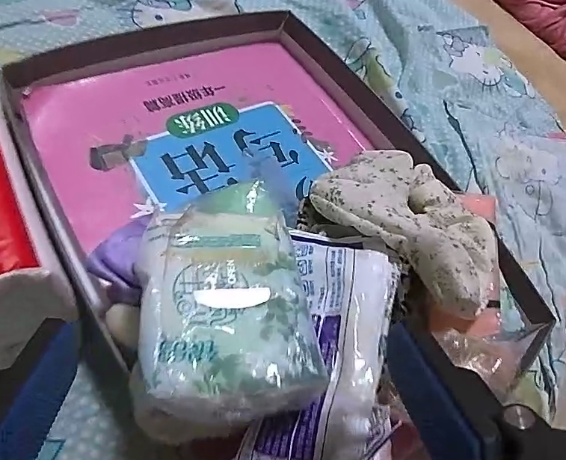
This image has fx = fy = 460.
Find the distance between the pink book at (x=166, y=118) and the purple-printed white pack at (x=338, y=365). Approximately 18.7 cm.
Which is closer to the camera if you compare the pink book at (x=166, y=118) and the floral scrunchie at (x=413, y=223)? That would be the floral scrunchie.
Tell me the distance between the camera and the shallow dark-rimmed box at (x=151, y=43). The camera is 27.9 cm from the shallow dark-rimmed box at (x=151, y=43).
